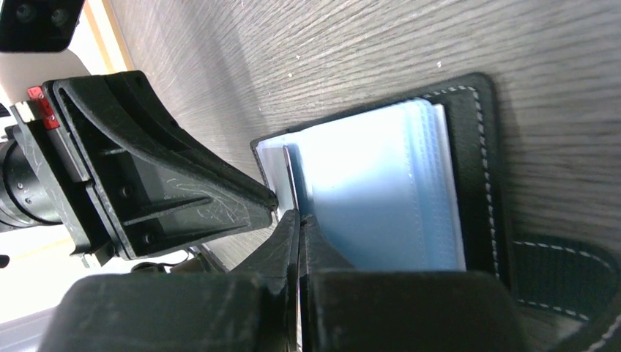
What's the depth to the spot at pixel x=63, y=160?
About 15.8 cm.
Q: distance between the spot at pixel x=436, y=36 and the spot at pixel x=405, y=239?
About 6.5 cm.
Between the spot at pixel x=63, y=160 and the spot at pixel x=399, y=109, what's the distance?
About 16.3 cm.
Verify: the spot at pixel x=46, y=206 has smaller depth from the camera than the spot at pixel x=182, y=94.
Yes.
